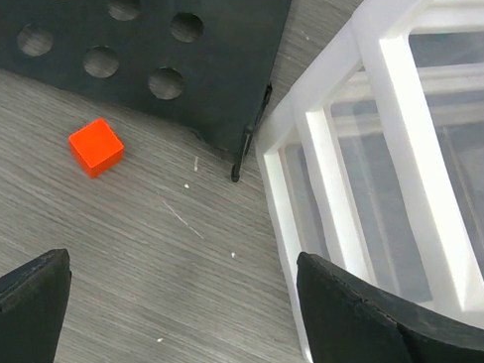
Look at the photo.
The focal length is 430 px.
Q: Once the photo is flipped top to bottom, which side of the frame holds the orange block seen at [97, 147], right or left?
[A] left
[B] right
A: [A]
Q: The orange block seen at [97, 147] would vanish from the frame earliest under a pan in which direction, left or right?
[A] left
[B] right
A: [B]
